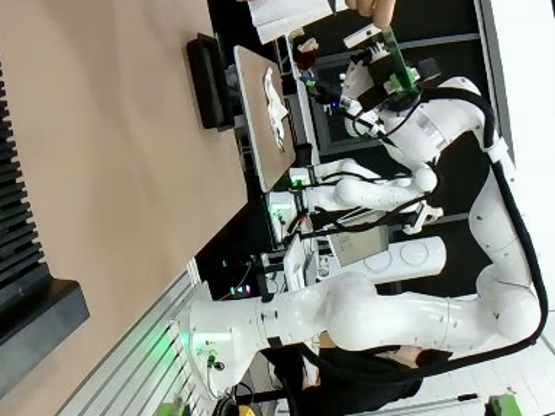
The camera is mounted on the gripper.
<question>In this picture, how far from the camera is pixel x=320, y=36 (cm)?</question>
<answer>The distance between the lens and pixel x=320, y=36 is 486.4 centimetres.</answer>
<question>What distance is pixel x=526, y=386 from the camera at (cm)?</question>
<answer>The distance from the camera to pixel x=526, y=386 is 366.1 centimetres.</answer>
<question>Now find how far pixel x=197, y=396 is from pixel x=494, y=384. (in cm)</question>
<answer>The direct distance between pixel x=494, y=384 and pixel x=197, y=396 works out to 355.2 centimetres.</answer>
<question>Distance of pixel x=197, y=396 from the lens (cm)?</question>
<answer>Pixel x=197, y=396 has a depth from the camera of 101.1 centimetres.</answer>
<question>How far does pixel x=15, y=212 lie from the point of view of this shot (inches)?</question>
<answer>Relative to the camera, pixel x=15, y=212 sits at a depth of 13.6 inches.</answer>
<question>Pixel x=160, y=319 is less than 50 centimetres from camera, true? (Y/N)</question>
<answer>N</answer>
